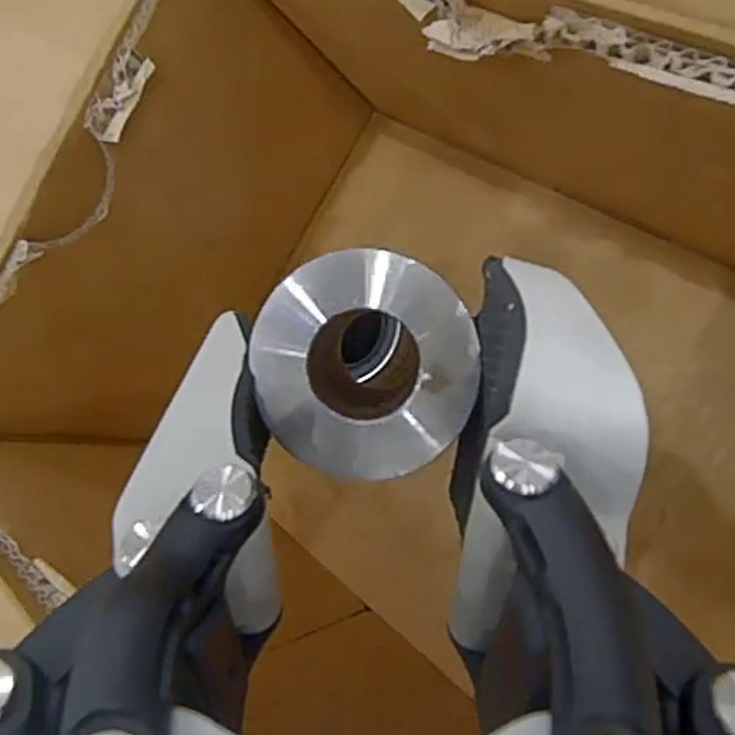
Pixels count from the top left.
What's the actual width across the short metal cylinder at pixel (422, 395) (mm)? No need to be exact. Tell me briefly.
36 millimeters or so.
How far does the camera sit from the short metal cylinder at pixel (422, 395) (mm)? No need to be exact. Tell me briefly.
Its depth is about 101 millimeters.
